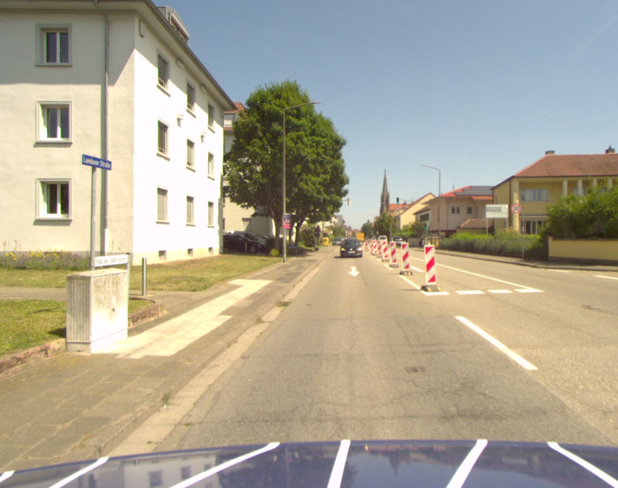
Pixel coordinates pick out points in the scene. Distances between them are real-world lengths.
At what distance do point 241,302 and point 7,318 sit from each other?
4427 mm

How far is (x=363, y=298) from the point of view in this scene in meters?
10.4

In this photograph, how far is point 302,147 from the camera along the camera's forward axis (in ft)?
83.8

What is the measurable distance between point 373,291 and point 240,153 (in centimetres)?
1901

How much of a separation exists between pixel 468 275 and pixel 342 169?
1461 cm

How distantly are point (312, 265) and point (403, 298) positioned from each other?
12358mm

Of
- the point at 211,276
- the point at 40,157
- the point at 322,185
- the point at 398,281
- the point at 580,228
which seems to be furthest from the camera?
the point at 322,185

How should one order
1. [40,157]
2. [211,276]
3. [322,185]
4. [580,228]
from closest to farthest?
[211,276] → [40,157] → [580,228] → [322,185]

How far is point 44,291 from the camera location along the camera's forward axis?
11454mm

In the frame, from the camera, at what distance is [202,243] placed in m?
24.0

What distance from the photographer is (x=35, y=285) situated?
40.3ft

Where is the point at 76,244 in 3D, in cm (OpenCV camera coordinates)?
(-893, 0, 1665)

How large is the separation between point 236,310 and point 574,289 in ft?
29.6

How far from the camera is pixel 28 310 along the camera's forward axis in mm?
8551

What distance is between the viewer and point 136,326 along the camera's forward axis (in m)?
6.99

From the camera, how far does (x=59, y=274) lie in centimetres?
1461

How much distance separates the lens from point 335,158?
97.9ft

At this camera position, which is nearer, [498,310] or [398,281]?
[498,310]

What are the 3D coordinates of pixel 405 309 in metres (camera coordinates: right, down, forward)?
(2.18, 1.45, 8.80)

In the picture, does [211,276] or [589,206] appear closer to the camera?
[211,276]

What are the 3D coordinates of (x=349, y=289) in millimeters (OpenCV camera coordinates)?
(1294, 1380, 12284)

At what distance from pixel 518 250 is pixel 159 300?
73.0ft

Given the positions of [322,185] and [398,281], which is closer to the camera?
[398,281]
